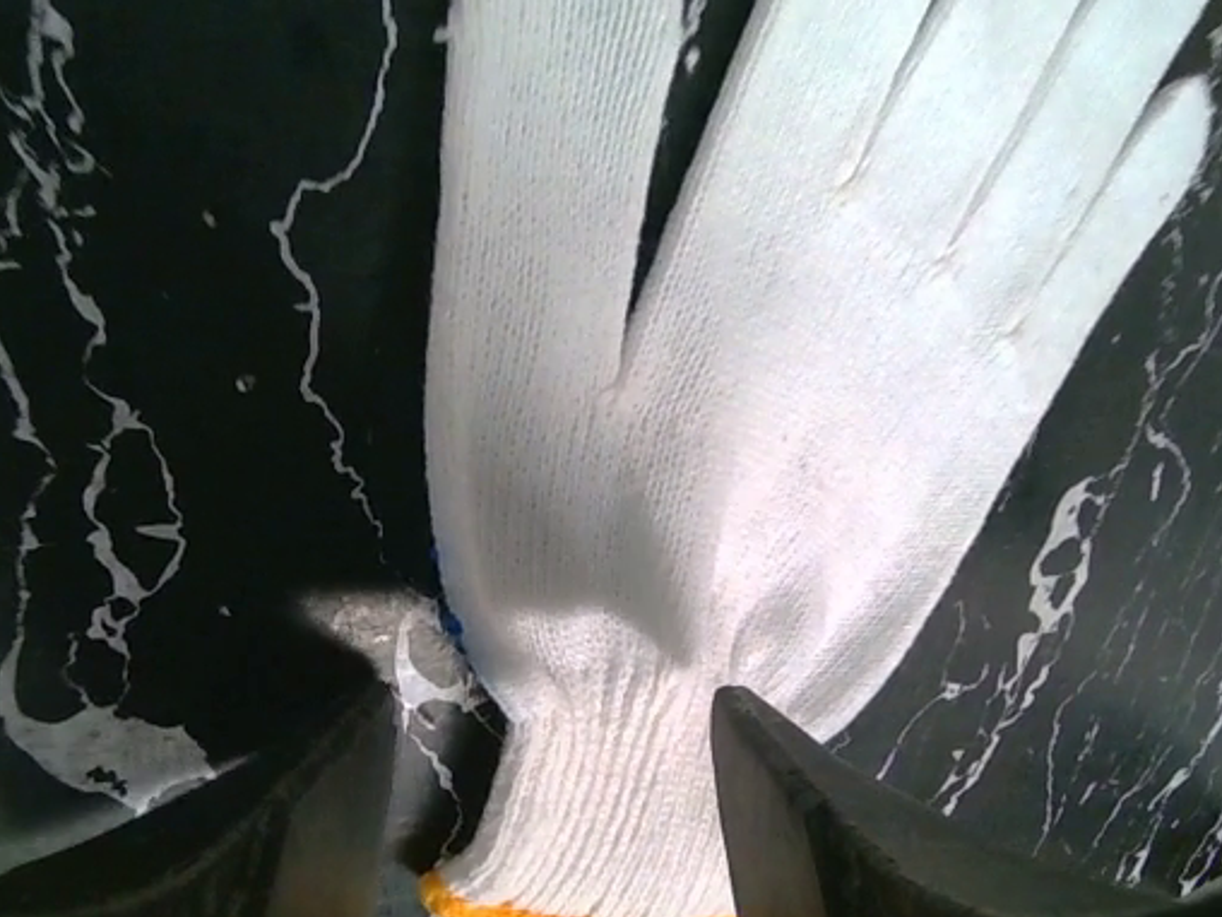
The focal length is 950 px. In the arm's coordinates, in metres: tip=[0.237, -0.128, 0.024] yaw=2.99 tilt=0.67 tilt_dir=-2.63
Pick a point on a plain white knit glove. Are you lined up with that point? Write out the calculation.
Plain white knit glove: at (737, 492)
Going straight down, the gripper lands at: (547, 700)
Offset right in the picture ≈ 0.040 m
Offset up in the picture ≈ 0.025 m
Picture right, in the arm's axes = (cos(yaw), sin(yaw)) = (cos(2.99), sin(2.99)) = (-0.989, 0.151)
Picture up, in the arm's axes = (-sin(yaw), cos(yaw)) = (-0.151, -0.989)
Move = offset right · picture right + offset up · picture up = 0.040 · (-0.989, 0.151) + 0.025 · (-0.151, -0.989) = (-0.043, -0.019) m
Goal = tip + move = (0.237, -0.128) + (-0.043, -0.019) = (0.194, -0.147) m
Distance to move = √((-0.043)² + (-0.019)²) = 0.047 m
Lined up (within 0.02 m)? 0.047 ≥ 0.02, so no
